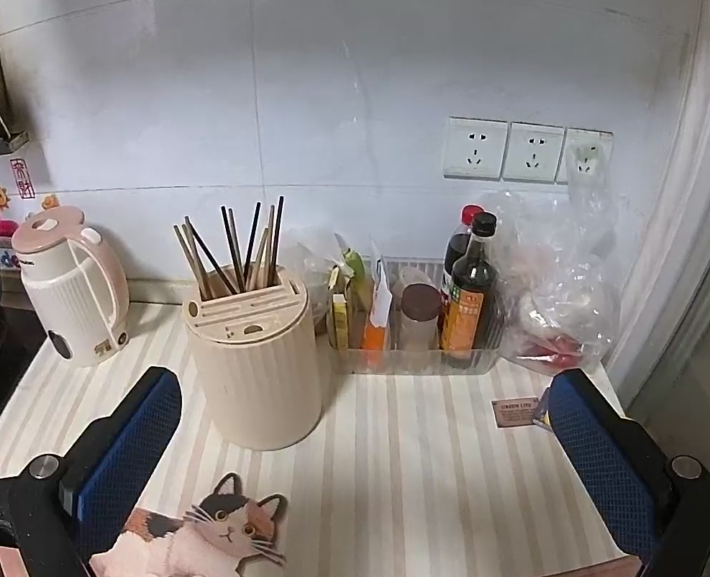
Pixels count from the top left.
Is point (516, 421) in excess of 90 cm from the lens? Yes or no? No
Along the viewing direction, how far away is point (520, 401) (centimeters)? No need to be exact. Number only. 62
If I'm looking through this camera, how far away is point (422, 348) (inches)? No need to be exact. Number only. 25
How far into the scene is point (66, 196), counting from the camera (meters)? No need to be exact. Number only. 0.65
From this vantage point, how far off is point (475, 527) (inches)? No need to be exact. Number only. 19
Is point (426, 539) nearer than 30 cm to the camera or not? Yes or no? No
